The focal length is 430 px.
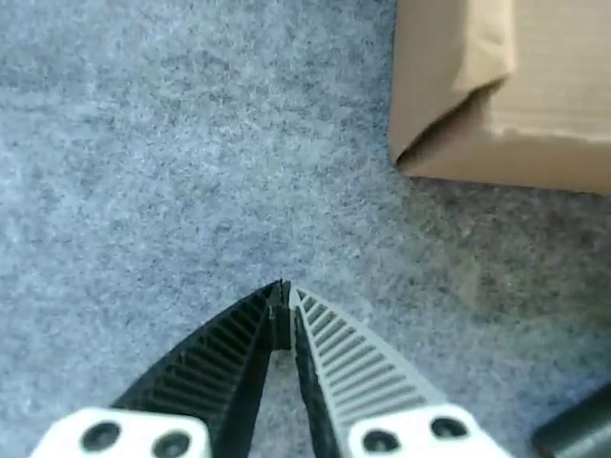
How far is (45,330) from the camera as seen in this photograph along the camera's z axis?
12.6 cm

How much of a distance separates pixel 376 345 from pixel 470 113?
0.051m

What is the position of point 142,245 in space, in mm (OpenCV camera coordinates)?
(-47, 5, 125)

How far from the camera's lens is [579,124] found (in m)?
0.062

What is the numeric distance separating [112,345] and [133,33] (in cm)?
9.1

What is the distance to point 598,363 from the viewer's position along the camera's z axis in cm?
12.2

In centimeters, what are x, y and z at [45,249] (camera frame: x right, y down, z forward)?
(-7.6, 0.6, 12.6)

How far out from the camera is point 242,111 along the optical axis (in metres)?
0.125

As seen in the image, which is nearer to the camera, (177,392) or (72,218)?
(177,392)

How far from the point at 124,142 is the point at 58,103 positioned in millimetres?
23

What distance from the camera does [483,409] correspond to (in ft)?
0.404

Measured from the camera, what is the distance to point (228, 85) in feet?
0.412

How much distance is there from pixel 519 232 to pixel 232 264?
83mm

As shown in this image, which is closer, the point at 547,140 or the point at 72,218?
the point at 547,140

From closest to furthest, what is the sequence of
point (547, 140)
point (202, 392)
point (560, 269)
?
point (547, 140), point (202, 392), point (560, 269)

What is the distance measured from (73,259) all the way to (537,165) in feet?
0.400

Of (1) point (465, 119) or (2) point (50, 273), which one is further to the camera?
(2) point (50, 273)

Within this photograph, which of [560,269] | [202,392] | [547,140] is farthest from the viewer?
[560,269]

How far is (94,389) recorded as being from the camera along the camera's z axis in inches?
4.94

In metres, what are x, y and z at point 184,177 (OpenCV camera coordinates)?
(-0.035, -0.015, 0.125)

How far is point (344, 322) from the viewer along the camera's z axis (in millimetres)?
100

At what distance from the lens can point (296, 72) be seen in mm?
125
